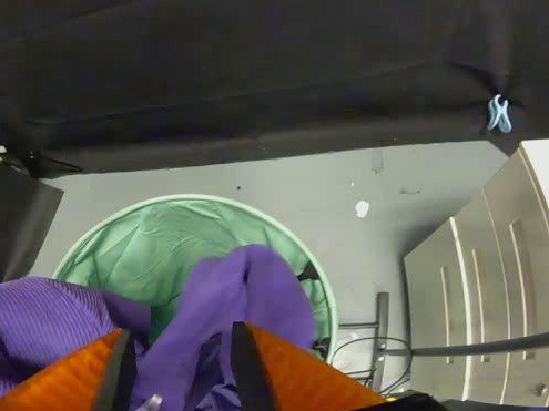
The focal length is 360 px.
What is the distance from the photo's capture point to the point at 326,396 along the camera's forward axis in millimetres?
102

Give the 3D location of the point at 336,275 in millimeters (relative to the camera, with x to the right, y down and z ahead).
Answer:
(192, 232, 1033)

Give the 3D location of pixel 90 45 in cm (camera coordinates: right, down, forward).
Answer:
(-37.5, -39.5, 61.3)

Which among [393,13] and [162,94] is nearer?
[393,13]

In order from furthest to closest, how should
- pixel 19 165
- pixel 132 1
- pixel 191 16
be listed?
pixel 19 165, pixel 191 16, pixel 132 1

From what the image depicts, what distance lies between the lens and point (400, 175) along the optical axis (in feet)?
3.71

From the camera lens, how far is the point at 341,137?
112.9 centimetres

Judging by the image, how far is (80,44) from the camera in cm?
60.0

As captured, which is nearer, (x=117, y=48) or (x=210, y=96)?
(x=117, y=48)

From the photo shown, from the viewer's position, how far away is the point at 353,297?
1.00 metres

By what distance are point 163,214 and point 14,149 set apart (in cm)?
81.3

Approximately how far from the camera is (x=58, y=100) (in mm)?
762

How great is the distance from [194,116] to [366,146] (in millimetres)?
588

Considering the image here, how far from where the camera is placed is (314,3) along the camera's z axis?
0.62m

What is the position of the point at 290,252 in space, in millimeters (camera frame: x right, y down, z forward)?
(27, 85, 573)

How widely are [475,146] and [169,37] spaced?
3.551 ft

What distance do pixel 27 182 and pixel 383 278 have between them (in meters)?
1.24

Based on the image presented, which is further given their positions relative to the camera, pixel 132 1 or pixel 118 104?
pixel 118 104

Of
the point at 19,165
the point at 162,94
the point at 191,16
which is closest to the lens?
the point at 191,16

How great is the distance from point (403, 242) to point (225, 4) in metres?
0.86

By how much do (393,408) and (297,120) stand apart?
1.02 metres

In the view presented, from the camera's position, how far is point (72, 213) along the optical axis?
119.7 centimetres

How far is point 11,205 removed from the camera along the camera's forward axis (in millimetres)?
950
